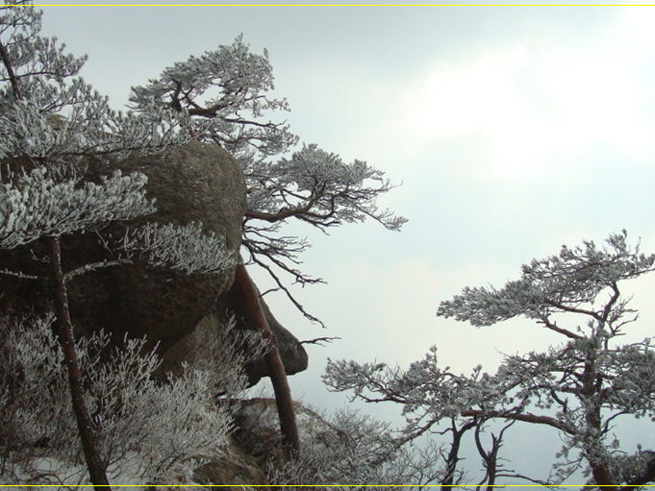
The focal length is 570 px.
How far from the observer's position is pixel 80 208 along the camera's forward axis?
6.50m

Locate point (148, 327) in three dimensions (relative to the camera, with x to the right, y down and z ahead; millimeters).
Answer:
(-3074, 1402, 9786)

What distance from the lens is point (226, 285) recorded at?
10.6 m

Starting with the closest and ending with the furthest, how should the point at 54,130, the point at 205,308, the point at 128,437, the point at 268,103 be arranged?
the point at 54,130, the point at 128,437, the point at 205,308, the point at 268,103

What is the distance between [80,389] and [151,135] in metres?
3.48

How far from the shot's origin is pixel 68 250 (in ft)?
29.7

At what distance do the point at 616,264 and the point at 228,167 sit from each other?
24.1 ft

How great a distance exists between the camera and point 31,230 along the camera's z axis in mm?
6021

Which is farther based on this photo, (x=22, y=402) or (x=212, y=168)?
(x=212, y=168)

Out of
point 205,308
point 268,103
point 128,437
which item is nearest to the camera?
point 128,437

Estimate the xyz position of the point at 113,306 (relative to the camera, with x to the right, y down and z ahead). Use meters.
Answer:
(-3.59, 1.03, 9.51)

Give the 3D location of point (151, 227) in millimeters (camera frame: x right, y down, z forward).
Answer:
(-2847, -296, 9213)

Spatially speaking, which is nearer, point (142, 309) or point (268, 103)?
point (142, 309)

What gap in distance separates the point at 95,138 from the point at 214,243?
2.70 m

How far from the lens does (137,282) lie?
31.1 ft

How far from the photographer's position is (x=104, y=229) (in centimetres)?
916

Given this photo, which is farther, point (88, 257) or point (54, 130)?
point (88, 257)

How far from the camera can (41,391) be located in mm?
8900

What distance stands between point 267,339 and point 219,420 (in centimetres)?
498

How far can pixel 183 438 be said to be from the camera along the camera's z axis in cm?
877

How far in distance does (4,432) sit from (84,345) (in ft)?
5.37

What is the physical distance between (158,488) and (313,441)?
17.6 ft

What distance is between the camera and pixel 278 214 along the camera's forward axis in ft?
47.9
